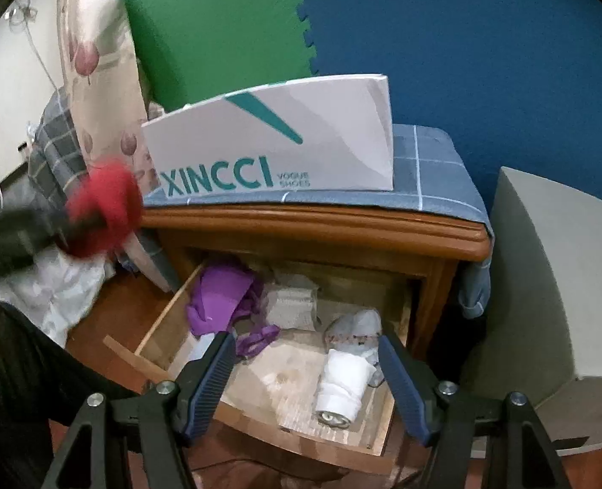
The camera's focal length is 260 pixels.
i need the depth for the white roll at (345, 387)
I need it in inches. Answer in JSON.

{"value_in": 10.2}

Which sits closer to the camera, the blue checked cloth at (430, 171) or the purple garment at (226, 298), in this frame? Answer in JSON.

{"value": "blue checked cloth"}

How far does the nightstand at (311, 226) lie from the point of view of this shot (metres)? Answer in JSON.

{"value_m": 0.238}

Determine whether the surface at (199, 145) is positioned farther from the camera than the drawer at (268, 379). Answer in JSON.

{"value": false}

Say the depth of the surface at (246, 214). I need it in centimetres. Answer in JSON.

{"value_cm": 26.4}

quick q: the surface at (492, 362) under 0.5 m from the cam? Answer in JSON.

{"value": true}

